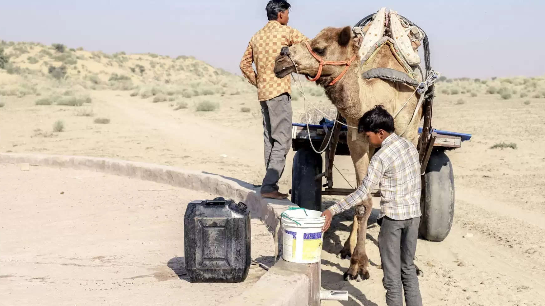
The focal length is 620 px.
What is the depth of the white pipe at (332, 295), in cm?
489.5
